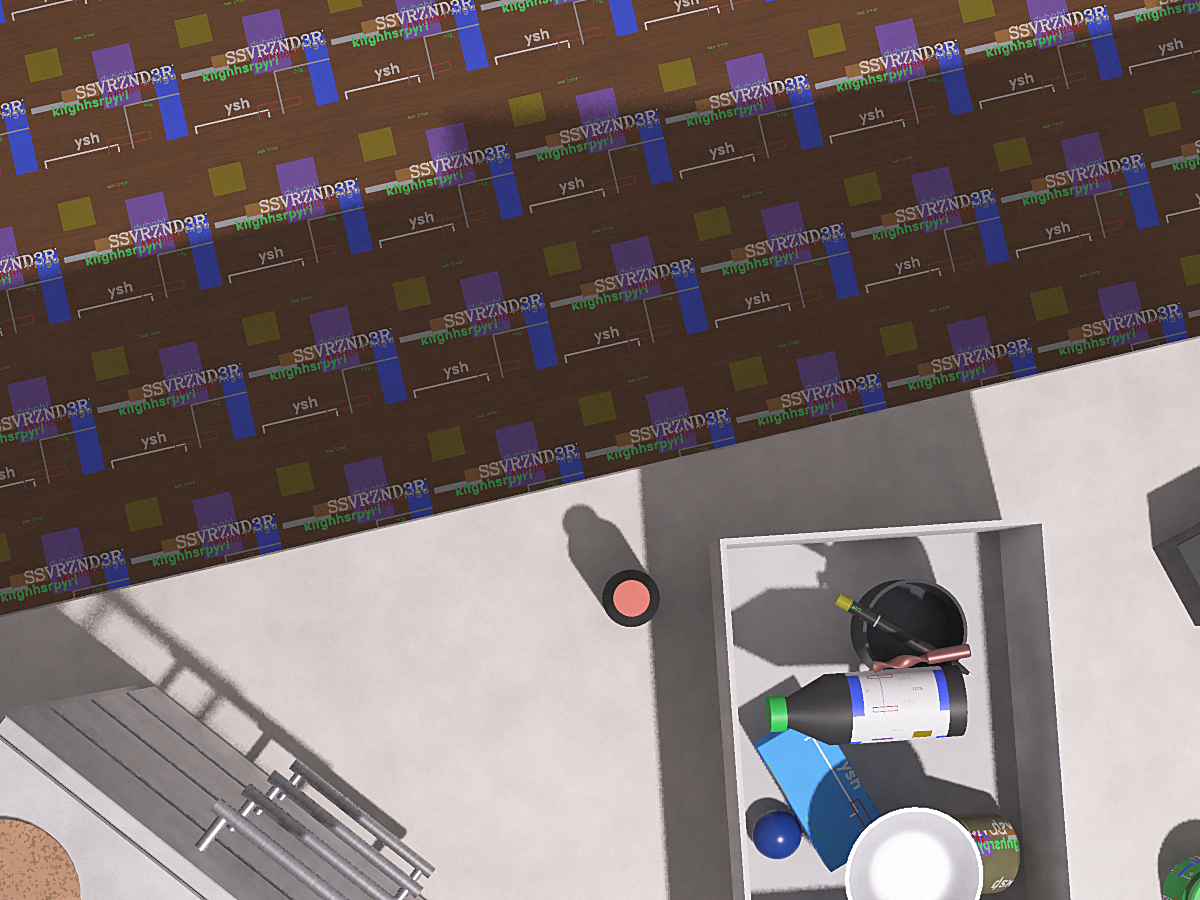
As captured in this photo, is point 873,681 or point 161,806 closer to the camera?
point 161,806

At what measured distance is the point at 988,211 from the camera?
2.96m

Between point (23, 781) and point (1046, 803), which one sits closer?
point (23, 781)

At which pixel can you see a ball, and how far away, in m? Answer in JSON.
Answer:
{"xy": [776, 834], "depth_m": 2.159}

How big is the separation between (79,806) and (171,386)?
4.455 feet

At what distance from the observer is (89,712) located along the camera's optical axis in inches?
73.72

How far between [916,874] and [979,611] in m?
0.27

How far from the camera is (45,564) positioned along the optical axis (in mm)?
2937

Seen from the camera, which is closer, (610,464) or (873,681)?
(873,681)

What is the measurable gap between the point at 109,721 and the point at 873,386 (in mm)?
1286

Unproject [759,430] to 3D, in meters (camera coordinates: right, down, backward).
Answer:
(0.186, -0.023, -2.944)

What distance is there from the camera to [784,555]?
2.22 metres

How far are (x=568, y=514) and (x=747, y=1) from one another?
975mm

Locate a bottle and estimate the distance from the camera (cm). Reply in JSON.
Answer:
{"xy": [631, 598], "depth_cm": 208.3}

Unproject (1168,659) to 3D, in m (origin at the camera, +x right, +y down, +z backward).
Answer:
(0.498, 0.184, -2.213)

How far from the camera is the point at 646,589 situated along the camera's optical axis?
2.08 metres

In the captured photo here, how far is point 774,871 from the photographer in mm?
2200

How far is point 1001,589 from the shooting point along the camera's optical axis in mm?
2214

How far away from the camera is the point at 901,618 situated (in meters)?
2.21
